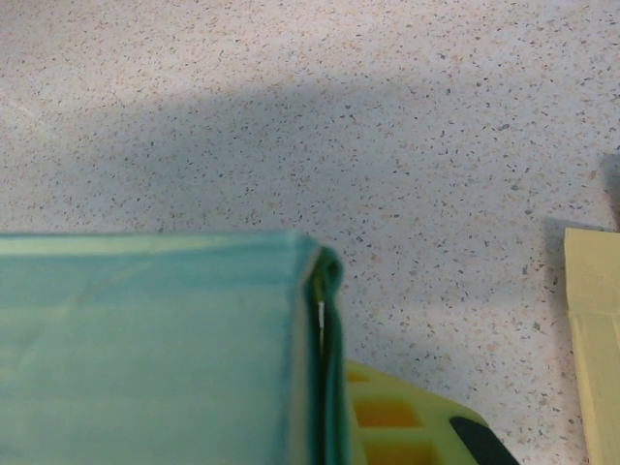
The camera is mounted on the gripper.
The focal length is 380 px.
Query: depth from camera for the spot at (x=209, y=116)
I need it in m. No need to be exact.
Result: Looks like 0.32 m.
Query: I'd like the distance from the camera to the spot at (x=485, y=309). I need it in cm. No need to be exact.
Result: I'd estimate 22 cm.
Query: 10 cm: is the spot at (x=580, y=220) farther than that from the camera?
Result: yes
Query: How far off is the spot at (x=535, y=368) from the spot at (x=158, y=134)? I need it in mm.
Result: Around 323 mm.
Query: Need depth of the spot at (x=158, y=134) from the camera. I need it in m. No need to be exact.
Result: That's 0.33 m.
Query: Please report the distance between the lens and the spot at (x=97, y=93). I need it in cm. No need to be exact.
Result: Looks like 37 cm.
